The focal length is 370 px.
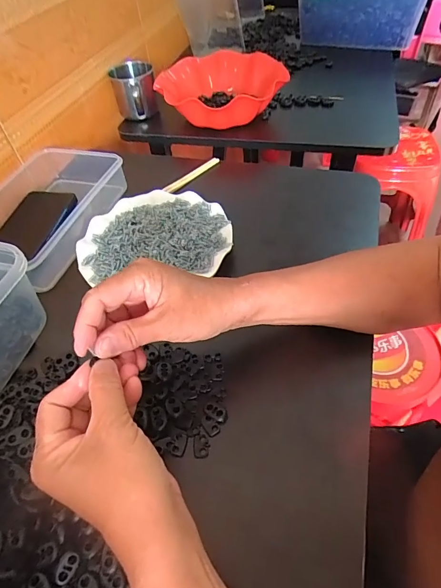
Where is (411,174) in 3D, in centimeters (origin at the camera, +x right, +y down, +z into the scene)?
(56.6, -35.3, 108.8)

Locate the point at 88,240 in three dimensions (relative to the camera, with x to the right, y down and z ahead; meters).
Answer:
(-0.164, -0.066, 0.459)

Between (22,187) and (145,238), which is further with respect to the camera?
(22,187)

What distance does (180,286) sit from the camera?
0.273 m

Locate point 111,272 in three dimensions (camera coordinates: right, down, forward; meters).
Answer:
(-0.122, -0.024, 0.412)

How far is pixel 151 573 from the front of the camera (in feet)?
0.611

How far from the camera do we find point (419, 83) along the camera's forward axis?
178.3cm

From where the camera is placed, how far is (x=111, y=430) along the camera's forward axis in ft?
0.725

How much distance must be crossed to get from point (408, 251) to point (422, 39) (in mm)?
2380

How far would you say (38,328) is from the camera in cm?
40.1

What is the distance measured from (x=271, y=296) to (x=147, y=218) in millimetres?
220

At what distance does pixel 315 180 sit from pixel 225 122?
0.690 ft

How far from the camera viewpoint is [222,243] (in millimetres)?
432

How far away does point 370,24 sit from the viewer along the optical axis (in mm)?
813

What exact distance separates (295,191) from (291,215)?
0.175ft

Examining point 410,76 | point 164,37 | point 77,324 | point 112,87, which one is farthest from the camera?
point 410,76

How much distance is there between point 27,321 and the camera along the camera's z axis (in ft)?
1.306

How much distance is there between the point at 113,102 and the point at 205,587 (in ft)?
2.449

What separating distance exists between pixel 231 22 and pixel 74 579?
1279 mm

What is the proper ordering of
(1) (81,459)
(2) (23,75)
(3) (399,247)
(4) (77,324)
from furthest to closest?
(2) (23,75)
(3) (399,247)
(4) (77,324)
(1) (81,459)

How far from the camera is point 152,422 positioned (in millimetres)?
312

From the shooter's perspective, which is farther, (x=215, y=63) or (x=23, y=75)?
(x=215, y=63)

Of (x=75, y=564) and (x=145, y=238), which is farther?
(x=145, y=238)
